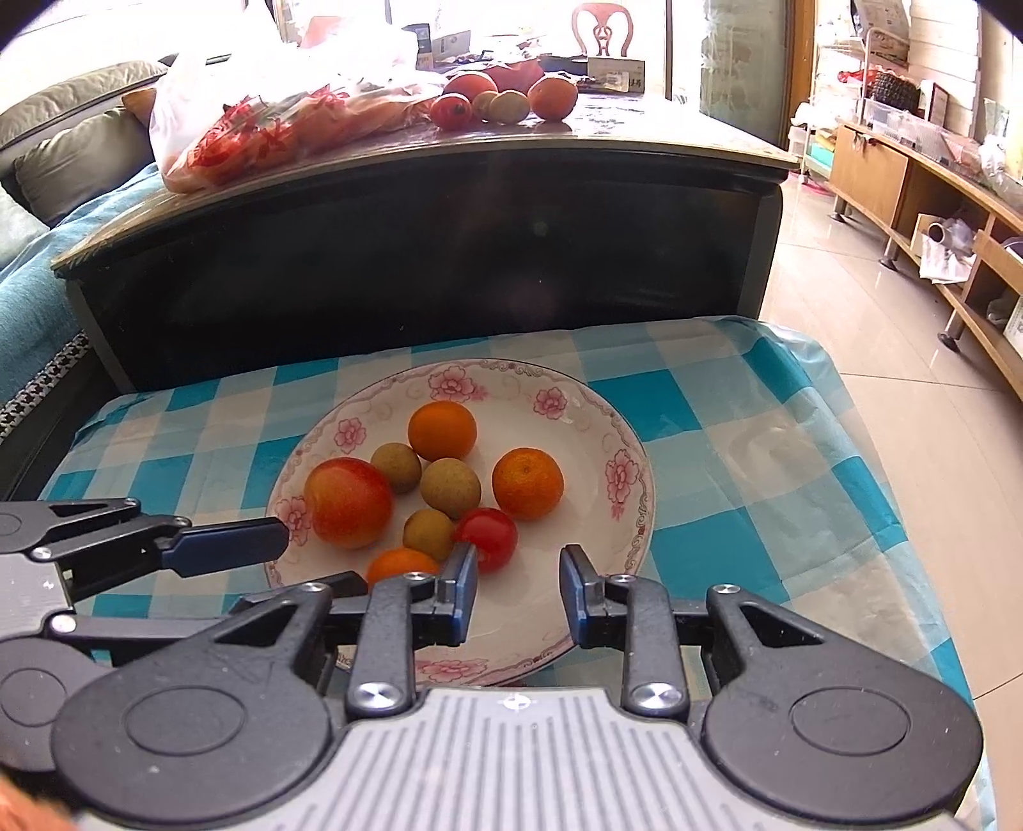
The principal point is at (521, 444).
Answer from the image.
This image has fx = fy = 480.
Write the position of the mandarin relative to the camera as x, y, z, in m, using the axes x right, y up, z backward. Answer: [0.006, -0.015, -0.202]
